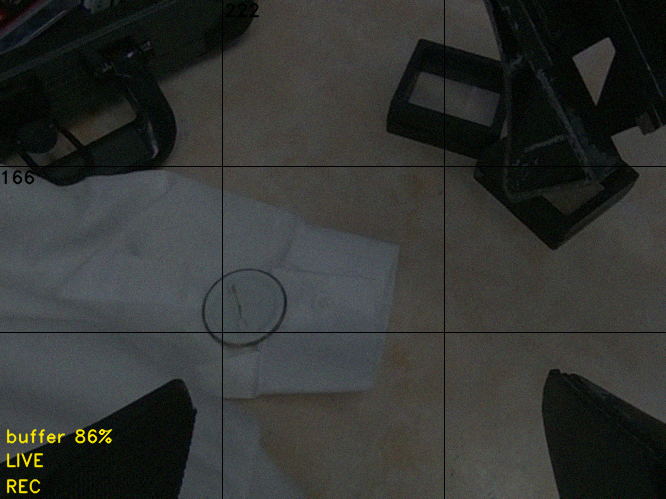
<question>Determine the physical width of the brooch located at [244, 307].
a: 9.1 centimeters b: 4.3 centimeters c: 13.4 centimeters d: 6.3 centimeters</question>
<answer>b</answer>
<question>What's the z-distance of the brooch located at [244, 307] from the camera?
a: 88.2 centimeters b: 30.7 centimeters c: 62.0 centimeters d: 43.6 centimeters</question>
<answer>b</answer>
